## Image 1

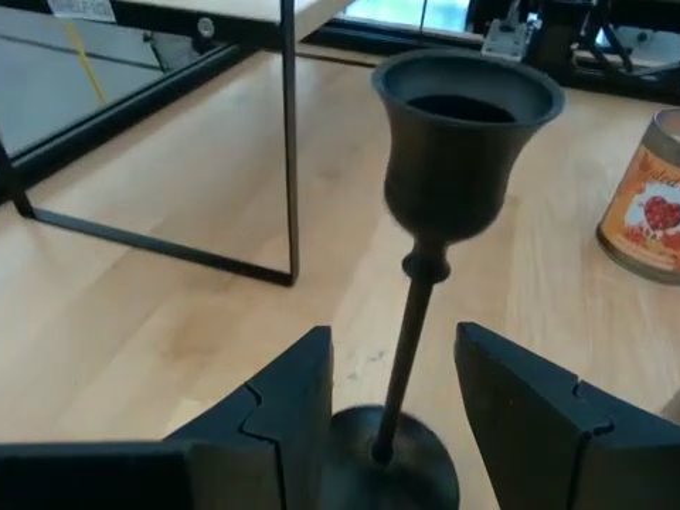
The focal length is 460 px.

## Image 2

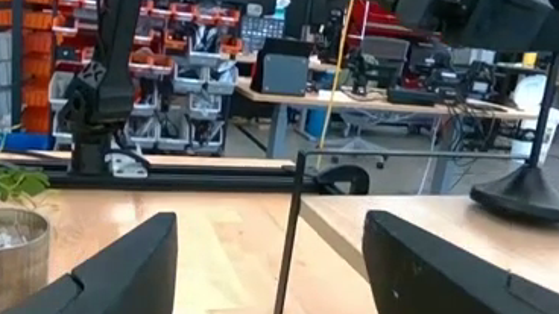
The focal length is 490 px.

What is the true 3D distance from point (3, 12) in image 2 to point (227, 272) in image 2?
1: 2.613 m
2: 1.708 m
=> 1: 2.613 m
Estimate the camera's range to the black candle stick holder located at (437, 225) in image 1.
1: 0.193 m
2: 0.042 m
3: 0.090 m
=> 3: 0.090 m
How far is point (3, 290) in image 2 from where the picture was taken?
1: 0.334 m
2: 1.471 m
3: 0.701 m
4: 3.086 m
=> 1: 0.334 m
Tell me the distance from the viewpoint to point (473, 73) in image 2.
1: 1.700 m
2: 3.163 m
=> 2: 3.163 m
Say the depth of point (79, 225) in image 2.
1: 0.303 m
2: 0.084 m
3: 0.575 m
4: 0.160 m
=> 3: 0.575 m
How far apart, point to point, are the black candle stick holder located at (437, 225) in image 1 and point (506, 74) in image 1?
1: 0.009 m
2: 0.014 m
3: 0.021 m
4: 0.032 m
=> 4: 0.032 m
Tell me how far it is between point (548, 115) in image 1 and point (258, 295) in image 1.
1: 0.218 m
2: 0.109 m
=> 1: 0.218 m
